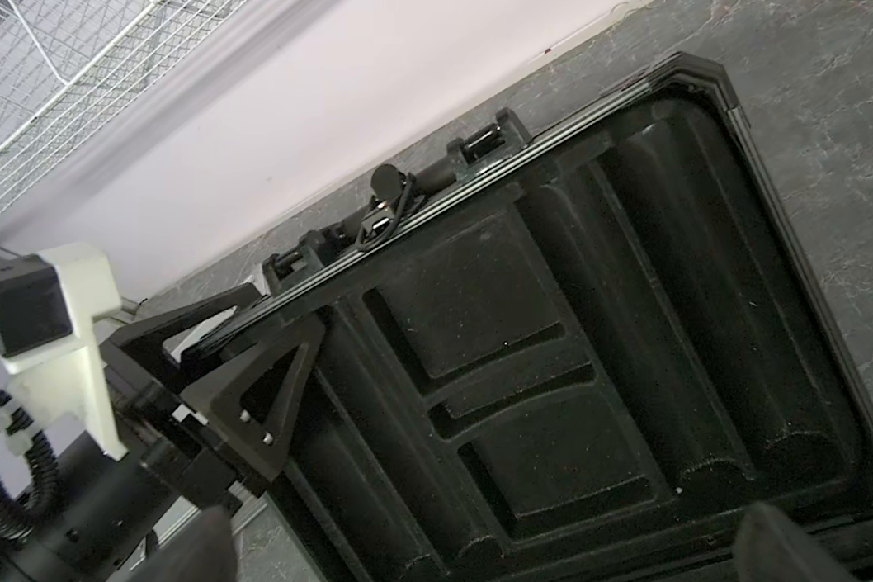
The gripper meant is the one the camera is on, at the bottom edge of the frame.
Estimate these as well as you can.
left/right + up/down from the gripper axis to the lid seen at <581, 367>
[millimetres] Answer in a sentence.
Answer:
To center the lid seen at <581, 367> on the tool axis, the gripper moves 42 millimetres to the right and 76 millimetres down.
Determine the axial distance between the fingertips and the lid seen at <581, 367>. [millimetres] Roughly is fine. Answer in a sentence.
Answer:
Ignoring sideways offset, the lid seen at <581, 367> is ahead of the fingertips along the tool axis by 136 millimetres.
